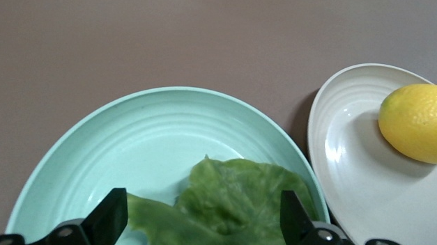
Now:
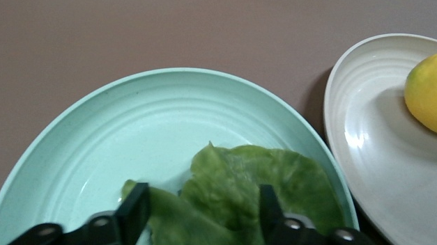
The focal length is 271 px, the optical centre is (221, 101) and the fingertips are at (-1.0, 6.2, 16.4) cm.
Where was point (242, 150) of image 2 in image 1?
[234, 163]
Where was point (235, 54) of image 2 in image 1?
[231, 74]
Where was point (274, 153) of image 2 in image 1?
[263, 167]
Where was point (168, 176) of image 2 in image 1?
[167, 184]
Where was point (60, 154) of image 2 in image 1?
[71, 160]
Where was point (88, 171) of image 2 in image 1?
[96, 177]
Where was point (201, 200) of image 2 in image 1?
[196, 207]
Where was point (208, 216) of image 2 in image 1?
[201, 222]
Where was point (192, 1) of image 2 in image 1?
[194, 21]
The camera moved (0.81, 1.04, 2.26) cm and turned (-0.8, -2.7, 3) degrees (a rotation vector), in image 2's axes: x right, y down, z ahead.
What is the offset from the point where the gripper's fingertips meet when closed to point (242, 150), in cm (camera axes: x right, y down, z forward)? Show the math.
In image 1: (234, 163)
Lens distortion: small
Corrected for the turn = (234, 163) rotated by (0.8, 2.7, -3) degrees = (250, 158)
Parallax in x = 250 − 242 = 8 px, too small to triangulate
Estimated depth ≈ 18.1 cm
Right of the camera = (x − centre x) × depth ÷ focal length = (242 − 221) × 18.1 ÷ 271 = 1.4 cm
Down from the camera = (y − centre y) × depth ÷ focal length = (150 − 101) × 18.1 ÷ 271 = 3.3 cm
Offset = (right, down, depth) − fingertips = (1.4, 3.3, 18.1) − (-1.0, 6.2, 16.4) = (2.4, -2.9, 1.7) cm
Between the fingers? no
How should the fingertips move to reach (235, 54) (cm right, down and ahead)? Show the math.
In image 1: (231, 74)
Lens distortion: small
Corrected for the turn = (231, 74) rotated by (0.8, 2.7, -3) degrees = (242, 69)
Parallax in y = 69 − 54 = 15 px
Pixels from centre = 69 − 101 = -32 px
Depth = (focal length × move down − pixels from centre × move ahead) ÷ parallax = (271 × 1.04 − (-32) × 2.26) ÷ 15 = (281.84 − (-72.32)) ÷ 15 = 354.16 ÷ 15 = 23.6 cm
Right of the camera = (x − centre x) × depth ÷ focal length = (235 − 221) × 23.6 ÷ 271 = 1.2 cm
Down from the camera = (y − centre y) × depth ÷ focal length = (54 − 101) × 23.6 ÷ 271 = -4.1 cm
Offset = (right, down, depth) − fingertips = (1.2, -4.1, 23.6) − (-1.0, 6.2, 16.4) = (2.2, -10.3, 7.2) cm
Between the fingers? no
